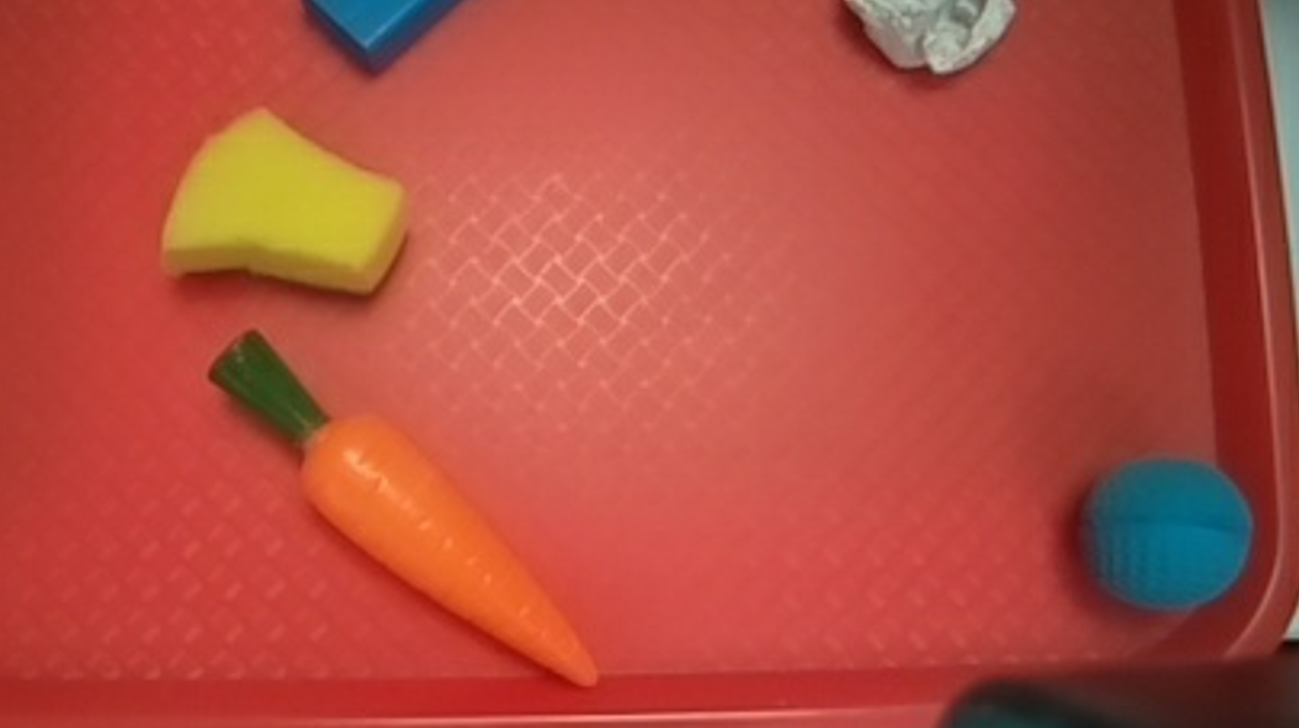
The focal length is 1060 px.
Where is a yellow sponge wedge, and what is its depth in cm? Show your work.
Location: (280, 210)
Edges: (177, 187), (406, 213)
Apparent span = sqrt((406 - 177)^2 + (213 - 187)^2) = 230 px
True span ≈ 5.9 cm
Distance from the camera = focal length * true span / apparent span = 1060 * 5.9 / 230 = 27.2 cm
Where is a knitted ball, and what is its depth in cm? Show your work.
Location: (1169, 533)
Edges: (1082, 535), (1252, 535)
Apparent span = 1252 - 1082 = 170 px
True span ≈ 4.0 cm
Distance from the camera = focal length * true span / apparent span = 1060 * 4.0 / 170 = 24.9 cm
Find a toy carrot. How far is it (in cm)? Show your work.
Location: (415, 514)
Edges: (221, 354), (596, 682)
Apparent span = sqrt((596 - 221)^2 + (682 - 354)^2) = 498 px
True span ≈ 12.8 cm
Distance from the camera = focal length * true span / apparent span = 1060 * 12.8 / 498 = 27.2 cm
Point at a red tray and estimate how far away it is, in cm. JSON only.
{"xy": [854, 482], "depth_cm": 29.3}
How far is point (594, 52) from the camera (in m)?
0.302
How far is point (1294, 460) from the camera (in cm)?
28.6
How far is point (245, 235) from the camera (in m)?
0.265
